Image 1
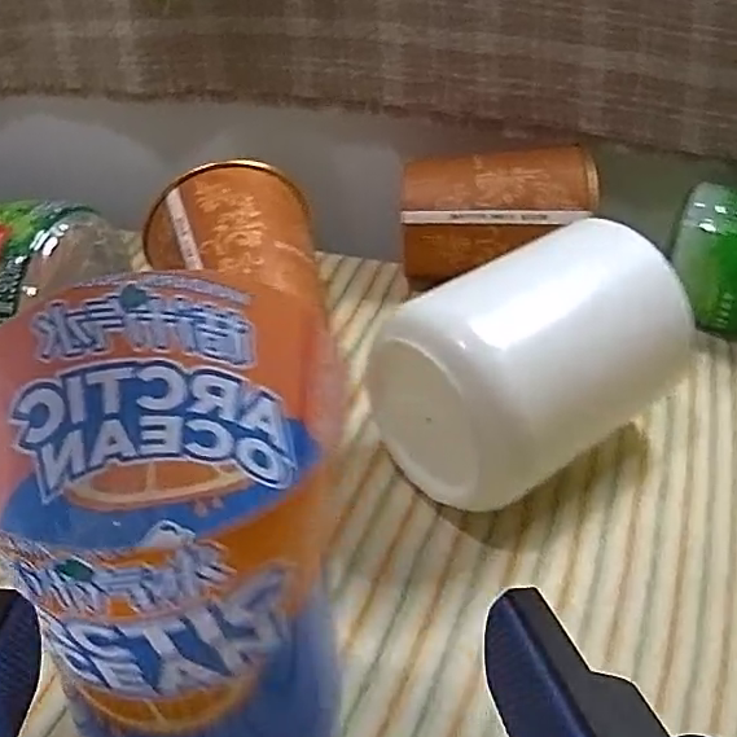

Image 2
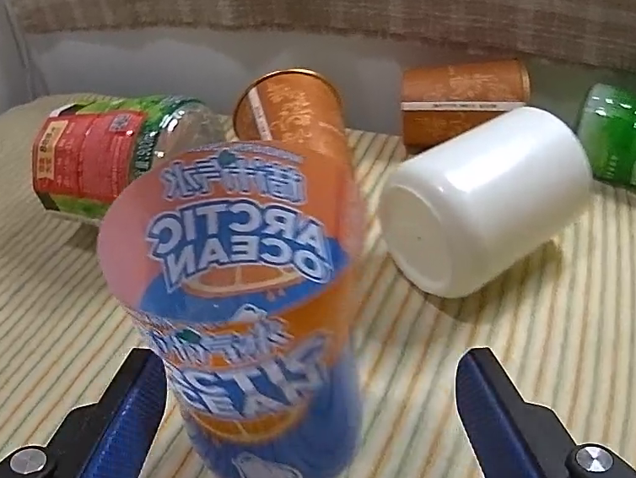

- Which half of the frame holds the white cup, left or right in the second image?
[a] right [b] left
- [a] right
